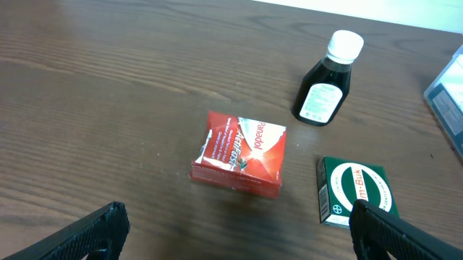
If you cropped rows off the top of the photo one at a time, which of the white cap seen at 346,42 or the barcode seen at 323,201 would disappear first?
The white cap
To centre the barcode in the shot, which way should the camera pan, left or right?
Right
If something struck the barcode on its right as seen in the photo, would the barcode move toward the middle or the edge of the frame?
The middle
